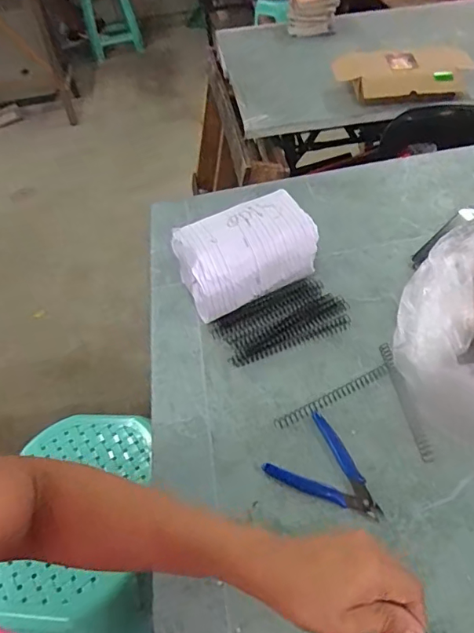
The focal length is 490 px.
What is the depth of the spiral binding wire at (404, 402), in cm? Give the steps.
Edges: (383, 344), (430, 462)
True size ≈ 14.0 cm
Size in pixels = √((430 − 383)² + (462 − 344)²) = 127 px
Depth = focal length × true size / size in pixels = 490 × 14.0 / 127 = 54.0 cm
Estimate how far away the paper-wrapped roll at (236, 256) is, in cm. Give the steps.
Edges: (181, 281), (312, 218)
True size ≈ 19.5 cm
Size in pixels = √((312 − 181)² + (281 − 218)²) = 145 px
Depth = focal length × true size / size in pixels = 490 × 19.5 / 145 = 65.9 cm
